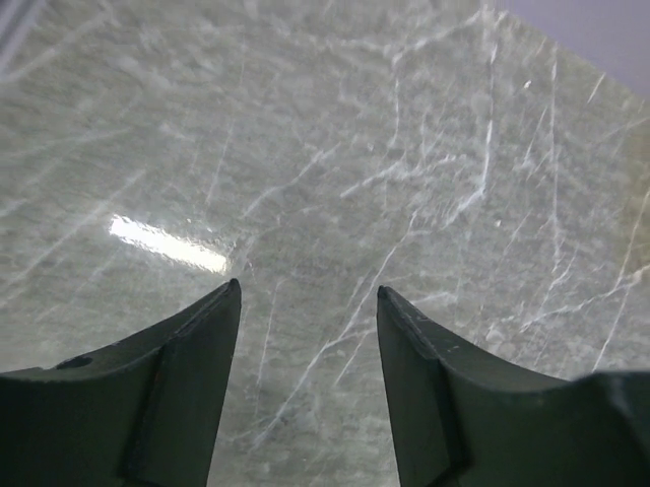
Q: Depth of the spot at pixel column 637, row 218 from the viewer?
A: 540 millimeters
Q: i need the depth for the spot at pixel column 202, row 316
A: 107 millimeters
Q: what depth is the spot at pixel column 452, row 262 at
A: 436 millimeters
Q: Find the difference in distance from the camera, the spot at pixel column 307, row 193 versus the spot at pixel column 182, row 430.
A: 303 millimeters
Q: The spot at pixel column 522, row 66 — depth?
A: 515 millimeters
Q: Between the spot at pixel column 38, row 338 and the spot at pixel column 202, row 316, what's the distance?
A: 281 millimeters
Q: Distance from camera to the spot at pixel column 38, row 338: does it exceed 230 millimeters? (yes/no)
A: Yes
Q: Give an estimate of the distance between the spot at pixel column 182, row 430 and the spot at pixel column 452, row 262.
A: 386 millimeters
